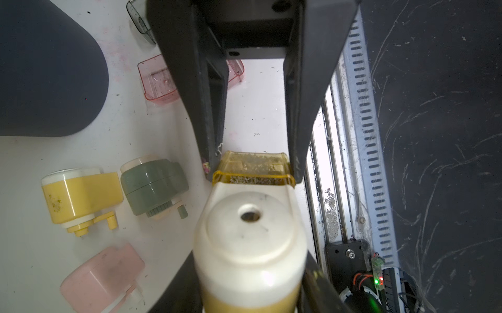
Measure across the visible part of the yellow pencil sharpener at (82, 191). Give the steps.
Actual span ≈ 7.7 cm
Opposite edges: (77, 168), (90, 225)
Span in pixels = √((90 - 77)² + (225 - 168)²) = 58 px
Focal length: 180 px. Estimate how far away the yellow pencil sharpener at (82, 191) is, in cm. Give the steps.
Distance = focal length · actual span / span in pixels = 180 · 7.7 / 58 = 23.9 cm
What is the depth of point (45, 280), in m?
0.311
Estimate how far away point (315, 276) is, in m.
0.065
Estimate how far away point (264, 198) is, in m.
0.073
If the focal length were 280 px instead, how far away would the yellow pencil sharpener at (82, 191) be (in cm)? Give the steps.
Distance = focal length · actual span / span in pixels = 280 · 7.7 / 58 = 37.2 cm
